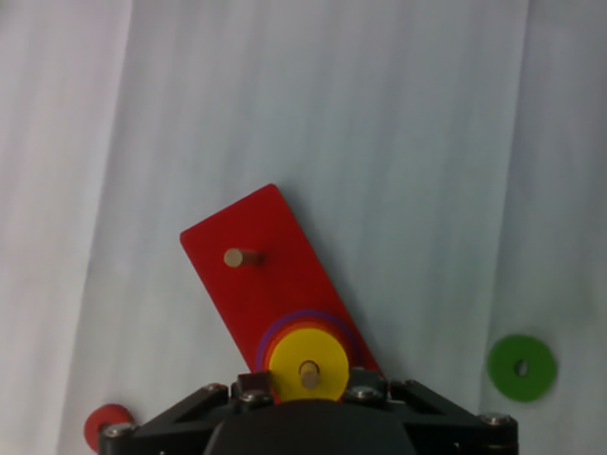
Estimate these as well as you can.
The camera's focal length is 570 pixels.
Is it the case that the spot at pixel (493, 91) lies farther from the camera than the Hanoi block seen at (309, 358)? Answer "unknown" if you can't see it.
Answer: Yes
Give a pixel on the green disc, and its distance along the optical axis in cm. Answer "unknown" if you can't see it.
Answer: (521, 368), 30.0cm
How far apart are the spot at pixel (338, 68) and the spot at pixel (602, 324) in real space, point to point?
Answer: Estimated: 19.8cm.
